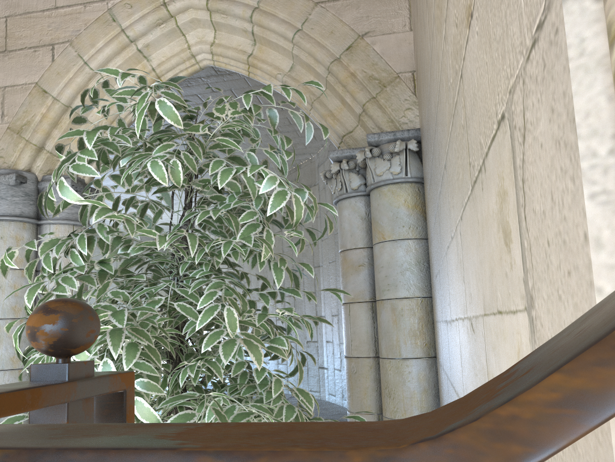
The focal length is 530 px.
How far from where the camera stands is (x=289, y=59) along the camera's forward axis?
2.52 meters

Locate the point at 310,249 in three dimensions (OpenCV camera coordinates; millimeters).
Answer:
(38, -91, 7495)

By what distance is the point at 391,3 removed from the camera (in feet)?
7.55

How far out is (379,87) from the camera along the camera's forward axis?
2265 mm

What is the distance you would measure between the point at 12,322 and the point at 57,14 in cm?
224

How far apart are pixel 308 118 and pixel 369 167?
3.19ft

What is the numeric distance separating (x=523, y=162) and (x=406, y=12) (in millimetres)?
2223

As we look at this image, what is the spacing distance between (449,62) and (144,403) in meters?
0.71

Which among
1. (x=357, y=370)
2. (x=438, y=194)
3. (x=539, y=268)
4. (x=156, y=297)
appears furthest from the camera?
(x=357, y=370)

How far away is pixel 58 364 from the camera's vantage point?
0.34 metres

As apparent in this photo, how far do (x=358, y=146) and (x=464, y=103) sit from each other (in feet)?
6.11

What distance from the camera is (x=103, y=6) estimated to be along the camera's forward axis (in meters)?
2.60

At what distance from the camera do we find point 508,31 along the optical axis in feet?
1.08

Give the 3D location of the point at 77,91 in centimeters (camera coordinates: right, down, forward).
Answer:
(-112, -80, 260)

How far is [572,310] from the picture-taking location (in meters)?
0.23

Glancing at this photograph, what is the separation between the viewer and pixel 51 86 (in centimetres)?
260

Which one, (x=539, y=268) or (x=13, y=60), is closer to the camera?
(x=539, y=268)

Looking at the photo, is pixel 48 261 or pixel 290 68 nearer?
pixel 48 261

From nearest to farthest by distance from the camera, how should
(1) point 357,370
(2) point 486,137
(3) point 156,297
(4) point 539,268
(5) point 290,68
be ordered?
(4) point 539,268, (2) point 486,137, (3) point 156,297, (1) point 357,370, (5) point 290,68

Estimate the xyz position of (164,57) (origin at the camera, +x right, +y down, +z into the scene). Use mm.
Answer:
(-717, -996, 2675)

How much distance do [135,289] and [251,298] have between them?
8116mm

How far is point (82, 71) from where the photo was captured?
2.57 metres

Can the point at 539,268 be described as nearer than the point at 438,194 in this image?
Yes
